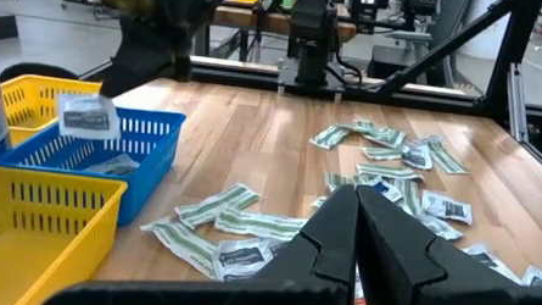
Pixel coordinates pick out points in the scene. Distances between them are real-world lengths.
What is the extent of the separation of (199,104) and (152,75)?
239 mm

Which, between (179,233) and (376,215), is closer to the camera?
(376,215)

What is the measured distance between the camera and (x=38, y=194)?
33.9cm

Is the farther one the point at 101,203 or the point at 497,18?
the point at 497,18

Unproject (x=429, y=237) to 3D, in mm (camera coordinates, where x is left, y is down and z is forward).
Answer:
(-30, 16, 71)

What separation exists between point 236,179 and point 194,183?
0.154ft

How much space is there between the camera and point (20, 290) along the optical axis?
29.8 cm

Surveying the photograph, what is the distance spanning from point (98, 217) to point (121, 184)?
0.142 ft

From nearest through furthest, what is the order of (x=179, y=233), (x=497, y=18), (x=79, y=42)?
(x=179, y=233)
(x=497, y=18)
(x=79, y=42)

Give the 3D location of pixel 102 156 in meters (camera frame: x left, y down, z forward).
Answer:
(0.189, 0.004, 0.474)

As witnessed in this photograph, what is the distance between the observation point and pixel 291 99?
71.3cm

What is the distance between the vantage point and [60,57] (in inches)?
129.49

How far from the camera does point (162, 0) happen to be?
0.35 meters

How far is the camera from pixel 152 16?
38.7cm

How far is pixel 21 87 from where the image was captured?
53.0 cm

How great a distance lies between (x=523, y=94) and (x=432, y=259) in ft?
2.42

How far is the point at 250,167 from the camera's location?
484 millimetres
